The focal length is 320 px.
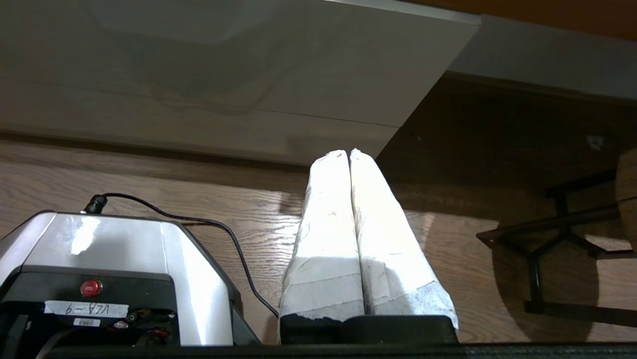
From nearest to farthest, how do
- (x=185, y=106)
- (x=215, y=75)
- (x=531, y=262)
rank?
(x=215, y=75) < (x=185, y=106) < (x=531, y=262)

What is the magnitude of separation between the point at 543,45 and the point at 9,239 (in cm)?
128.6

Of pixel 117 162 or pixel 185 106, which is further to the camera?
pixel 117 162

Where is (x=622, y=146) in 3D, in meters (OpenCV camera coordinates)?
(0.991, -0.117, 1.055)

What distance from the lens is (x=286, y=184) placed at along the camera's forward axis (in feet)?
2.933

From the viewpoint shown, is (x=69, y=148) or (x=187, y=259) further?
(x=69, y=148)

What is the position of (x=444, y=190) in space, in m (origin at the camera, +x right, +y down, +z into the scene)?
(0.354, 0.025, 0.932)

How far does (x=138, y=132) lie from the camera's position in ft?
2.389

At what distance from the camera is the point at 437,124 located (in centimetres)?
100.1

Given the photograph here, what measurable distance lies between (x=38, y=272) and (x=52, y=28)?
39.3 centimetres

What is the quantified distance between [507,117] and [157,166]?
1.076 metres

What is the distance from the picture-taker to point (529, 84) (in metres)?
1.039

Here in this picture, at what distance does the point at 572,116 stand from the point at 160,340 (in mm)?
1326

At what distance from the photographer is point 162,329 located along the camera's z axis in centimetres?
54.5

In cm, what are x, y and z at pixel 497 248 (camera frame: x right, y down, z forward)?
(49.2, 18.6, 89.8)

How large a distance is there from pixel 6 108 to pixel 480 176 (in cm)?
118.6

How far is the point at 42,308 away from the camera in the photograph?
0.529 meters

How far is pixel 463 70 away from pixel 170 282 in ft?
3.271

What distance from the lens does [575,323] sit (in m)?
0.860

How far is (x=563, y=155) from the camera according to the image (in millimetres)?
1015

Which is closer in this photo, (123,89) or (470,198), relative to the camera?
(123,89)

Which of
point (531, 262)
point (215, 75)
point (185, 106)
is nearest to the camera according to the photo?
point (215, 75)

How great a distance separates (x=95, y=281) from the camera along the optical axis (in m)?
0.541
